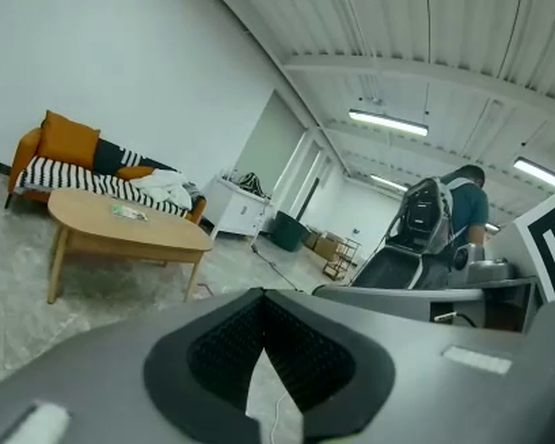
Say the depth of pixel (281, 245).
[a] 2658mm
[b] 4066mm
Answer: [b]
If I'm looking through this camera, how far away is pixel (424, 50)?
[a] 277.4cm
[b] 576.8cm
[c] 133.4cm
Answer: [c]
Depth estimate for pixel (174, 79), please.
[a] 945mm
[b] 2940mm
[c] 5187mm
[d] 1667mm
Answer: [d]
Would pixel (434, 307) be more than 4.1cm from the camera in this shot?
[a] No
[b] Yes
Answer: [b]
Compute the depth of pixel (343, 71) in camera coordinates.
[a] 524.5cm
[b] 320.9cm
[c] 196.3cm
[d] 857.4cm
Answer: [c]
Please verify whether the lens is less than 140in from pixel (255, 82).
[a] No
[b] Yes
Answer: [b]
